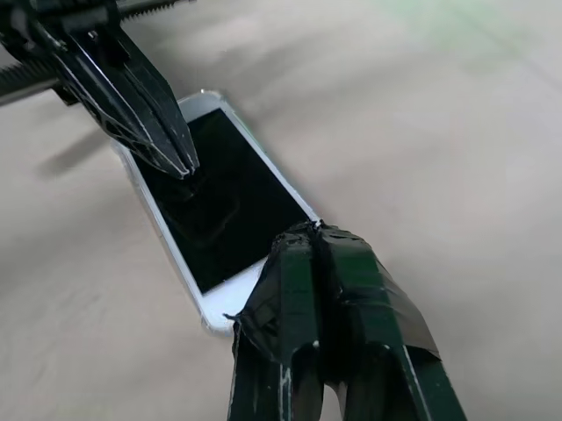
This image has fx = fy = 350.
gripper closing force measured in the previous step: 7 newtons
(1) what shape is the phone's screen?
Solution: a rectangle
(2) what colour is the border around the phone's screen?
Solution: the border is white.
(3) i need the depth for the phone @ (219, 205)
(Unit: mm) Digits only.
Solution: 151
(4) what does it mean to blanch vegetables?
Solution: boil briefly, then chill in ice water
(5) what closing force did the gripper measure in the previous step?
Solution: 7 newtons
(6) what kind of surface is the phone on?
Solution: it's on a plain, pale beige-grey surface.
